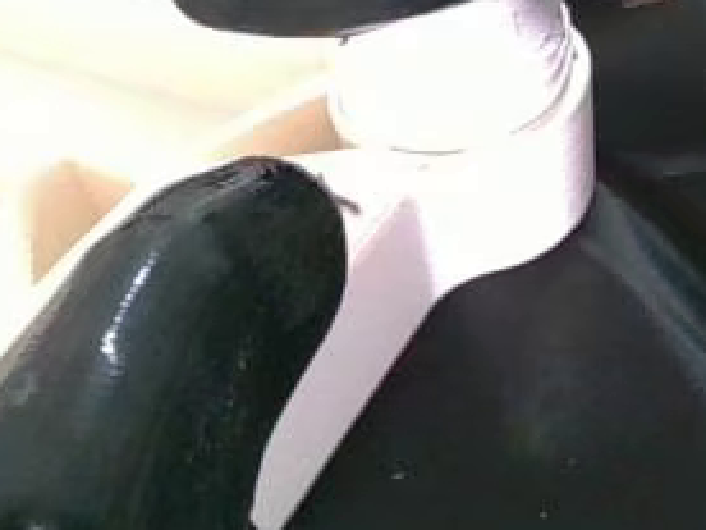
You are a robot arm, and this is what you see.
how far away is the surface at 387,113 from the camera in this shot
21.5 centimetres

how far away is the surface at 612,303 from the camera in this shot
22.4 centimetres

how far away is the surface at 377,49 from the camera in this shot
20.2 centimetres

